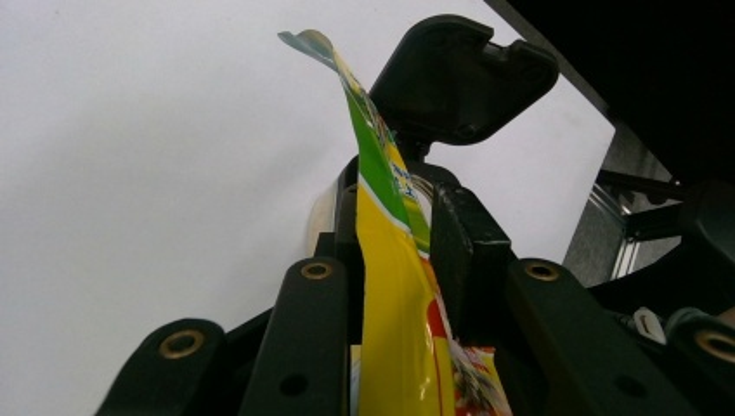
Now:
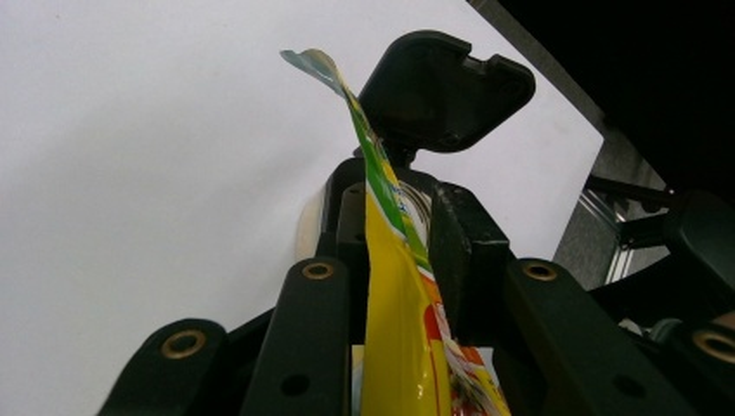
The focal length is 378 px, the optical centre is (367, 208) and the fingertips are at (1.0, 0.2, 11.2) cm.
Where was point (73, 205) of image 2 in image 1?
[76, 205]
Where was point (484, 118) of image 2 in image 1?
[503, 108]
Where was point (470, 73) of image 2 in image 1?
[490, 60]
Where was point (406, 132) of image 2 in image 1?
[420, 124]
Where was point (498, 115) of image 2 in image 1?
[518, 104]
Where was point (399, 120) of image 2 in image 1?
[414, 112]
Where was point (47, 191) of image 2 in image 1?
[49, 192]
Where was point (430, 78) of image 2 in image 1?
[448, 66]
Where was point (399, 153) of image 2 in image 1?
[413, 146]
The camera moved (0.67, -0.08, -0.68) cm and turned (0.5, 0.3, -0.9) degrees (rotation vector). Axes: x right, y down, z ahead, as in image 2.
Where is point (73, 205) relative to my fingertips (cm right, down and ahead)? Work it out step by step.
Same point in image 1: (76, 205)
Lens distortion: small
Corrected for the turn = (76, 205) rotated by (-0.5, -0.3, 0.9) degrees = (73, 204)
Parallax in y = 204 - 205 = -1 px, too small to triangulate
Depth by eye ~ 22.5 cm
Right of the camera ~ -17.7 cm
Down from the camera ~ -0.2 cm
Offset = (right, down, depth) - fingertips = (-17.7, -0.2, 22.5) - (1.0, 0.2, 11.2) = (-18.7, -0.4, 11.3) cm
Between the fingers? no
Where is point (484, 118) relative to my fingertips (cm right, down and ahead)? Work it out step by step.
Same point in image 1: (503, 108)
Lens distortion: small
Corrected for the turn = (503, 108) rotated by (-0.5, -0.3, 0.9) degrees = (502, 114)
Parallax in x = 502 - 484 = 18 px
Pixels from centre = 502 - 367 = 135 px
Depth = (focal length * move right - pixels from centre * move ahead) / parallax = (378 * 0.67 - 135 * (-0.68)) / 18 = (253.26 - (-91.8)) / 18 = 345.06 / 18 = 19.2 cm
Right of the camera = (x - centre x) * depth / focal length = (484 - 367) * 19.2 / 378 = 5.9 cm
Down from the camera = (y - centre y) * depth / focal length = (118 - 208) * 19.2 / 378 = -4.6 cm
Offset = (right, down, depth) - fingertips = (5.9, -4.6, 19.2) - (1.0, 0.2, 11.2) = (4.9, -4.8, 8.0) cm
Between the fingers? no
